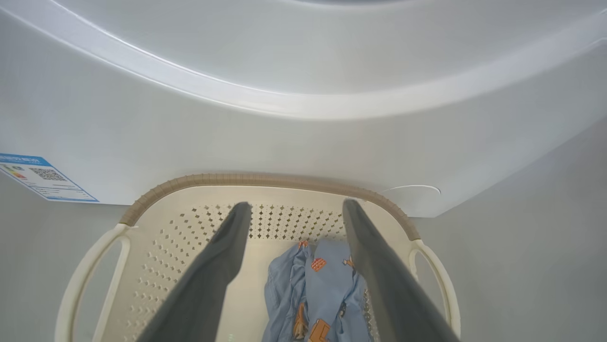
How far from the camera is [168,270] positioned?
0.275 metres

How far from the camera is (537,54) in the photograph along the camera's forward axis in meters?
0.150

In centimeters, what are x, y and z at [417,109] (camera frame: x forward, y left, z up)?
(18.0, -8.9, 4.2)

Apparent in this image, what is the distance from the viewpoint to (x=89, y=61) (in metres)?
0.139

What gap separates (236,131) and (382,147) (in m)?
0.131

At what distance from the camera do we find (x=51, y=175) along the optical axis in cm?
24.5

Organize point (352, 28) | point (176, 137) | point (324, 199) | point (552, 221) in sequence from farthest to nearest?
point (552, 221) → point (324, 199) → point (176, 137) → point (352, 28)

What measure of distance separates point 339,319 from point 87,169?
1.018 ft

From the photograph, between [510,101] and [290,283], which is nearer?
[510,101]

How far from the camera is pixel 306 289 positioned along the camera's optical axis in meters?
0.281

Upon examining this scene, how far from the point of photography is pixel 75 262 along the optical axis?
0.300m

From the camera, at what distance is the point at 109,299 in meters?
0.186

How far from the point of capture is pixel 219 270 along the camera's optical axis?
0.070 metres

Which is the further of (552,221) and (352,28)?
(552,221)

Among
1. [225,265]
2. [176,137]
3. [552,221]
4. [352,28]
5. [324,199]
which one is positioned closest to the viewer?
[225,265]

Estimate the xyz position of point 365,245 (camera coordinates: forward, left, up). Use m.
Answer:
(0.074, -0.020, -0.026)

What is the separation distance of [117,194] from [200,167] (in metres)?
0.141

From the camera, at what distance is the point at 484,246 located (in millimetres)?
405

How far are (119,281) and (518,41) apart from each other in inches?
13.97

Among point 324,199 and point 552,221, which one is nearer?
point 324,199

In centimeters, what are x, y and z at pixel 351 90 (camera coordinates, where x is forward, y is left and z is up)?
(18.2, -3.8, 5.7)

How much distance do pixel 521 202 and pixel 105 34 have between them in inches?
27.19

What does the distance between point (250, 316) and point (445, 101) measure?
1.060ft
